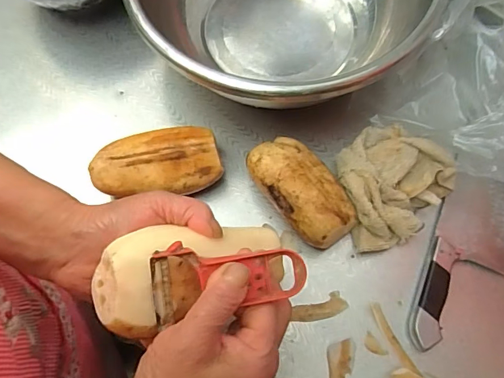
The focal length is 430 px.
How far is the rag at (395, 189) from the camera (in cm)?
49.1
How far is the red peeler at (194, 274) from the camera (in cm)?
28.7
